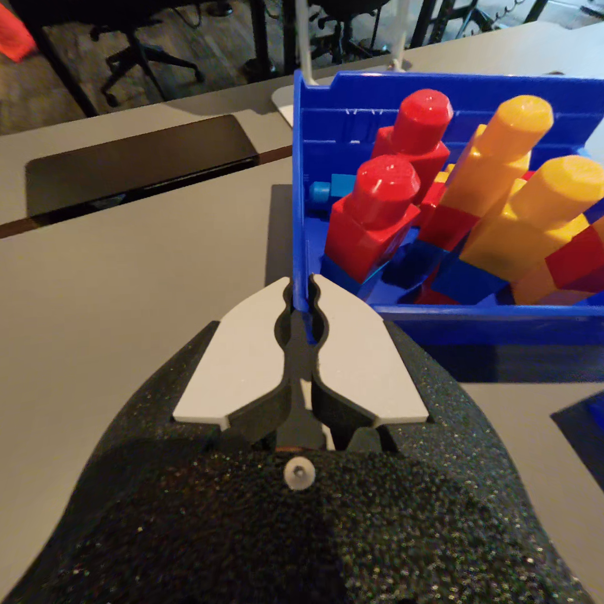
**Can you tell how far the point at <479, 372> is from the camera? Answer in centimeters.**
20.6 centimeters

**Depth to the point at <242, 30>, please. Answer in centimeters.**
222.8 centimeters

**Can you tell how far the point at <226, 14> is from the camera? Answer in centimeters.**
236.6 centimeters

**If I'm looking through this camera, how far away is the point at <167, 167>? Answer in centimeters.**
30.1 centimeters

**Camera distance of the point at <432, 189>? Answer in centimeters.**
20.5 centimeters

